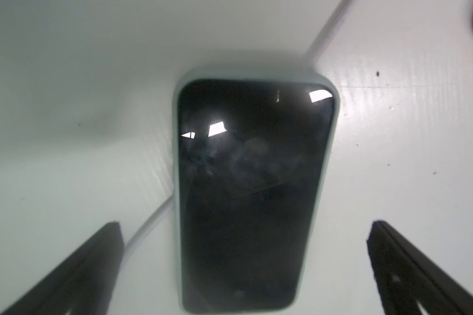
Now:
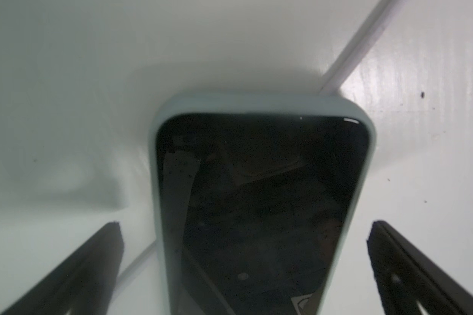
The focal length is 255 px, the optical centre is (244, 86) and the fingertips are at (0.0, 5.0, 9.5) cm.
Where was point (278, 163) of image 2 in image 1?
[268, 121]
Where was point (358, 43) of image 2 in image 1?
[327, 31]
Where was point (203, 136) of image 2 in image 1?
[212, 100]
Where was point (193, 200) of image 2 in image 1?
[203, 152]
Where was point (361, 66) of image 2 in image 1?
[329, 50]
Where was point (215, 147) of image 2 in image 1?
[221, 110]
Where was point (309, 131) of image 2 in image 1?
[291, 95]
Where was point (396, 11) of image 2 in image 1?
[354, 8]
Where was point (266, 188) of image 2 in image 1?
[259, 142]
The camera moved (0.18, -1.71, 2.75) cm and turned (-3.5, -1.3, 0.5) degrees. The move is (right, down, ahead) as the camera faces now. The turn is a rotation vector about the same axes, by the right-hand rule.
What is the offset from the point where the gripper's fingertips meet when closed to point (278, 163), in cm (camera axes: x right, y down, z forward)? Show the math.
In image 1: (268, 121)
Lens distortion: small
With the camera's turn undone = (268, 121) rotated by (3.5, 1.3, -0.5) degrees = (274, 105)
Disparity in y = 105 - 163 = -58 px
Pixels from centre = 105 - 86 = 19 px
Depth = (focal length * move down - pixels from centre * move ahead) / disparity = (255 * (-1.71) - 19 * 2.75) / (-58) = (-436.05 - 52.25) / (-58) = -488.3 / (-58) = 8.4 cm
Right of the camera = (x - centre x) * depth / focal length = (278 - 244) * 8.4 / 255 = 1.1 cm
Down from the camera = (y - centre y) * depth / focal length = (163 - 86) * 8.4 / 255 = 2.5 cm
Offset = (right, down, depth) - fingertips = (1.1, 2.5, 8.4) - (0.0, 5.0, 9.5) = (1.1, -2.5, -1.1) cm
Between the fingers? no
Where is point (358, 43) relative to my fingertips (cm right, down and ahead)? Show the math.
In image 1: (327, 31)
Lens distortion: small
With the camera's turn undone = (327, 31) rotated by (3.5, 1.3, -0.5) degrees = (334, 13)
Disparity in y = 13 - 43 = -30 px
Pixels from centre = 13 - 86 = -73 px
Depth = (focal length * move down - pixels from centre * move ahead) / disparity = (255 * (-1.71) - (-73) * 2.75) / (-30) = (-436.05 - (-200.75)) / (-30) = -235.3 / (-30) = 7.8 cm
Right of the camera = (x - centre x) * depth / focal length = (358 - 244) * 7.8 / 255 = 3.5 cm
Down from the camera = (y - centre y) * depth / focal length = (43 - 86) * 7.8 / 255 = -1.3 cm
Offset = (right, down, depth) - fingertips = (3.5, -1.3, 7.8) - (0.0, 5.0, 9.5) = (3.5, -6.3, -1.7) cm
Between the fingers? no
